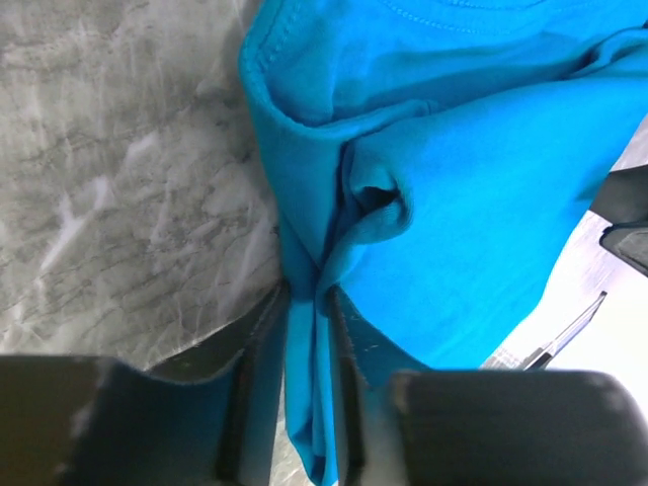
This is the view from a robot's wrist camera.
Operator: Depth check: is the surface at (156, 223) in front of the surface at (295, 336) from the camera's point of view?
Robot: Yes
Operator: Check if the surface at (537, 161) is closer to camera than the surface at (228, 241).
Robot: No
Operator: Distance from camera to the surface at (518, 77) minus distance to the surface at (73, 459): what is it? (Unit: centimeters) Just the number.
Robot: 13.4
